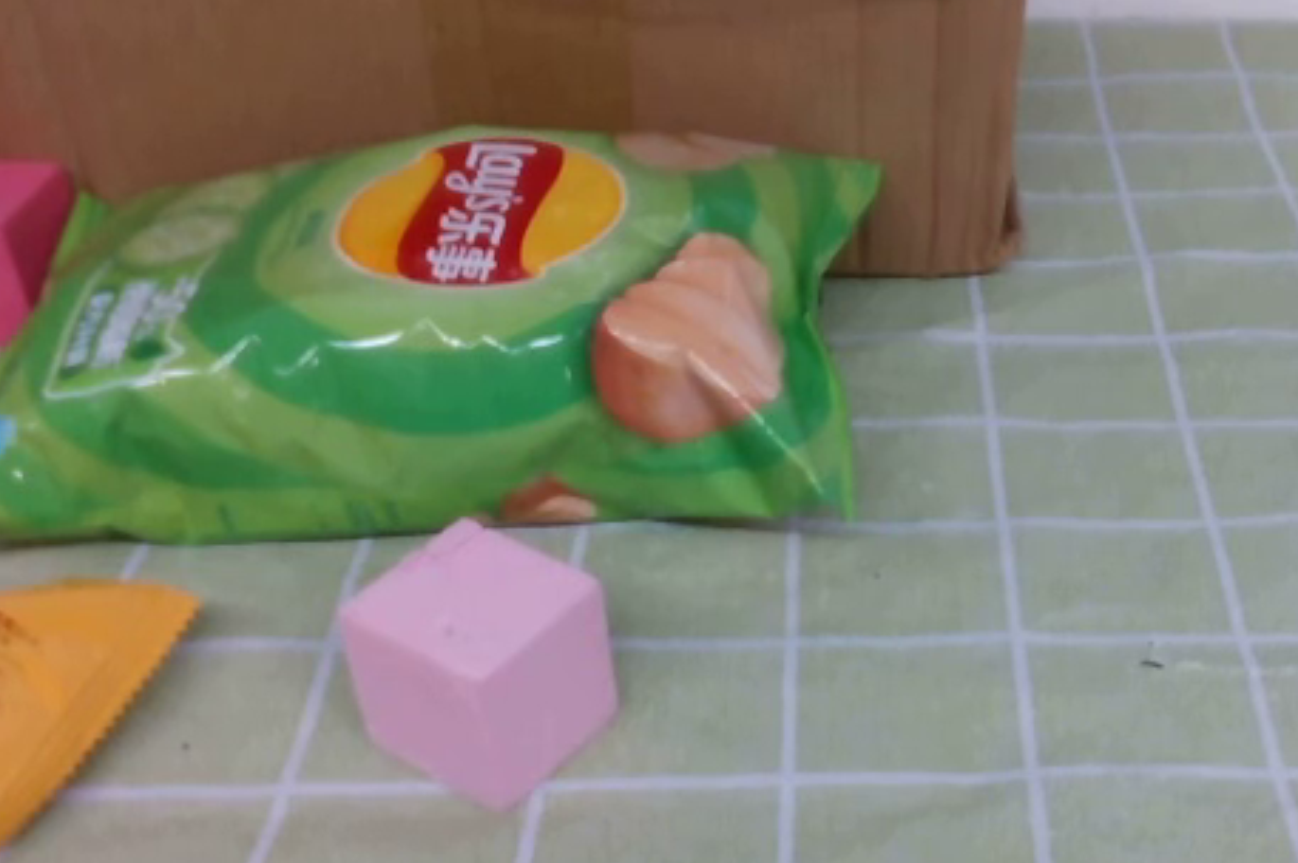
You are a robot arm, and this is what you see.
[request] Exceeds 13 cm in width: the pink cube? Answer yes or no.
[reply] No.
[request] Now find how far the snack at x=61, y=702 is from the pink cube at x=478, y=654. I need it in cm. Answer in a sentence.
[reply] Between the pink cube and the snack, the distance is 8.5 cm.
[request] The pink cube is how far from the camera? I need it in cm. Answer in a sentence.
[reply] In this image, the depth of the pink cube is roughly 31.7 cm.
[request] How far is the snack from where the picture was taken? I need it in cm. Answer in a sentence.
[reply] The distance from the camera to the snack is 33.3 cm.
